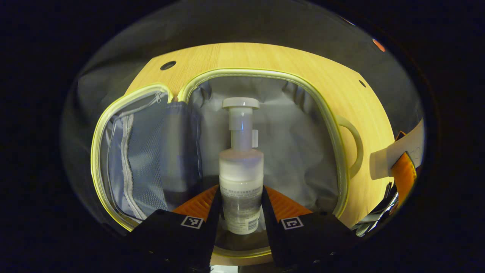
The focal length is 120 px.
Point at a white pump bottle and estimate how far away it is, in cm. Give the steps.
Pixel: (241, 178)
Opposite edges: (219, 166), (263, 166)
Apparent size = 263 - 219 = 44 px
Physical size ≈ 4.0 cm
Distance from the camera = focal length * physical size / apparent size = 120 * 4.0 / 44 = 10.9 cm
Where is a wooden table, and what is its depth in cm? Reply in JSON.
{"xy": [265, 57], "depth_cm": 28.5}
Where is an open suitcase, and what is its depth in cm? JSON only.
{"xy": [343, 159], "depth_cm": 11.3}
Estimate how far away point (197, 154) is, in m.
0.161
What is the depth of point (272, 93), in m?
0.198
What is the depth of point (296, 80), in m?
0.160
